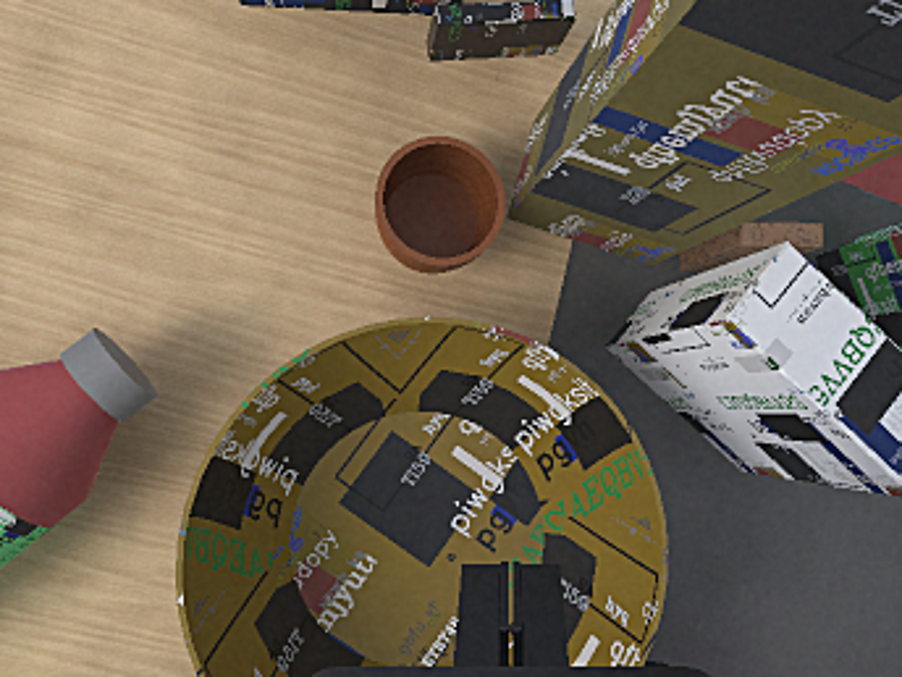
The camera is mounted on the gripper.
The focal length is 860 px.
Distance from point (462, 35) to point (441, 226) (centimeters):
7.0 cm
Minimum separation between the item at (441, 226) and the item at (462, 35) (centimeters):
4.0 cm
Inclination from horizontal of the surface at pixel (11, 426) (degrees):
29 degrees
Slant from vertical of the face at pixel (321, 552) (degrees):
90 degrees
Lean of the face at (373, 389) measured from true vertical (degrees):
36 degrees
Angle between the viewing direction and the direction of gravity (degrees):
8 degrees
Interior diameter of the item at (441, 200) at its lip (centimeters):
4.1 cm
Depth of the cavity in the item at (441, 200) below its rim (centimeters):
3.2 cm
